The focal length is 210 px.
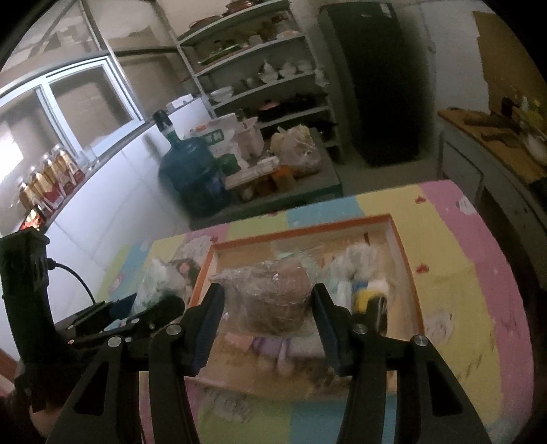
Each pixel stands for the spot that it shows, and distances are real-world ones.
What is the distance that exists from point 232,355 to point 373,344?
227 mm

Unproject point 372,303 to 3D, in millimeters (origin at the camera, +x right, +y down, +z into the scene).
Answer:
(98, 67, 177)

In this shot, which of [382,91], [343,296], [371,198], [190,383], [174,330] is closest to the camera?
[174,330]

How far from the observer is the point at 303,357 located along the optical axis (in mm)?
182

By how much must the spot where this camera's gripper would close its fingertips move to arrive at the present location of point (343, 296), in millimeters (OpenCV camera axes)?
(67, 21, 50)

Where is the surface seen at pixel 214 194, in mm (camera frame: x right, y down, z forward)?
(-270, -197, 1011)

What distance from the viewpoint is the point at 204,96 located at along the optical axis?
1.454 m

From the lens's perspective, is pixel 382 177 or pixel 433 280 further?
pixel 382 177

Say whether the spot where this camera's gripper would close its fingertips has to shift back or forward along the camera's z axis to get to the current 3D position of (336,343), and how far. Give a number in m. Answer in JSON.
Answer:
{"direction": "back", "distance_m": 0.061}

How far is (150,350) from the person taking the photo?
0.059 m

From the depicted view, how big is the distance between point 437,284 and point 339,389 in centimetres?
17.1

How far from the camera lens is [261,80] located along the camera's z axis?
1443 mm

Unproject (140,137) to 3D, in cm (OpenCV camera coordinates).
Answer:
(-62.8, -47.0, 80.9)

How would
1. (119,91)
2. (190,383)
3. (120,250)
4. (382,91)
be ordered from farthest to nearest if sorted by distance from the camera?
(382,91) → (119,91) → (120,250) → (190,383)

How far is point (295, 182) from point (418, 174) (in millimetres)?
1249

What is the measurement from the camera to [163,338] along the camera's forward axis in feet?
0.216

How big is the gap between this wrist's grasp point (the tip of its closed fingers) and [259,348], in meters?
0.113

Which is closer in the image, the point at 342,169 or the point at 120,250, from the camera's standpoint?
the point at 120,250

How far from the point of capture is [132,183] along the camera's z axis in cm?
74.7

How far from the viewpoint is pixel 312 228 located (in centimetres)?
30.3

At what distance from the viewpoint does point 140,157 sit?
2.642 ft

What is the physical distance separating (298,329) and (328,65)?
6.682ft

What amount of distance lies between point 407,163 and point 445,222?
67.88 inches

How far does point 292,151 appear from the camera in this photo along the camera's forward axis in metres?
0.948

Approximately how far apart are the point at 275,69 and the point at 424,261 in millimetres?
1837

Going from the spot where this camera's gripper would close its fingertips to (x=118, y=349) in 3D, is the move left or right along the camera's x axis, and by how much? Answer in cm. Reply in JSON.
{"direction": "left", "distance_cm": 5.8}
